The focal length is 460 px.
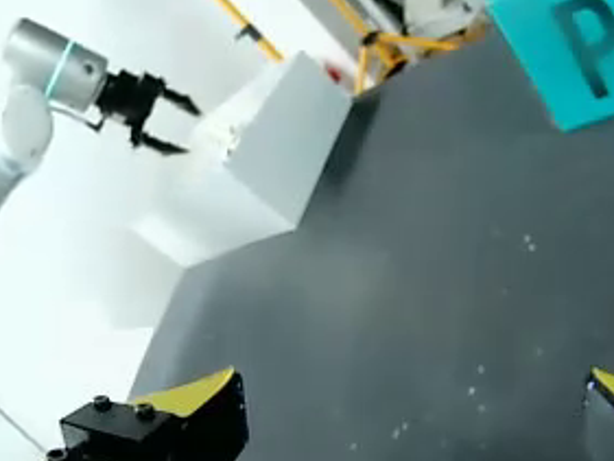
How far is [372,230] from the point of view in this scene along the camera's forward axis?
0.53m

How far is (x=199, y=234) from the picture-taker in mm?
792

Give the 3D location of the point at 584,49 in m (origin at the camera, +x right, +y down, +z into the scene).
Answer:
(0.222, -0.153, 0.309)

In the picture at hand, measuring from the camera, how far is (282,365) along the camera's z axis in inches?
19.68

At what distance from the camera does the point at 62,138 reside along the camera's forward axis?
158.3 centimetres

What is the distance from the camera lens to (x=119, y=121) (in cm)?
71.6

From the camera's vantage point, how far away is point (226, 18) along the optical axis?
211.5cm

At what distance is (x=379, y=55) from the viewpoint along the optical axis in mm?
2338

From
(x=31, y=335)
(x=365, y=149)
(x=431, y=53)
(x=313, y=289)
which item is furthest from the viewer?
(x=431, y=53)

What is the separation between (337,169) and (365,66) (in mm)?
1831

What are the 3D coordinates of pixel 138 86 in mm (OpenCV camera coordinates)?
(-285, -227, 699)

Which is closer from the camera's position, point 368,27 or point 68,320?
point 68,320

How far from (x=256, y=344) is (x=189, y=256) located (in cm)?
37.5

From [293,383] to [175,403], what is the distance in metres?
0.40

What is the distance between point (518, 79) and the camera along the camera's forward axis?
1.598 ft

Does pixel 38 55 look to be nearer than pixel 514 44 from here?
No

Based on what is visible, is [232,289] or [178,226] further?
[178,226]

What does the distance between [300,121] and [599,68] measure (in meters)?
0.48

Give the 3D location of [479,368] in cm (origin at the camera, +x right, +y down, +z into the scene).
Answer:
(12.4, 10.4, 31.5)

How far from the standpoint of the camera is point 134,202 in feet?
5.77

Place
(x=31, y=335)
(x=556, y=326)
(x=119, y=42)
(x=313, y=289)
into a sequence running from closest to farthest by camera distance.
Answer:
(x=556, y=326), (x=313, y=289), (x=31, y=335), (x=119, y=42)

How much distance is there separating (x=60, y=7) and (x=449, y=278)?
1.96 m

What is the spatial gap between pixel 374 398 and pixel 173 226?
543mm
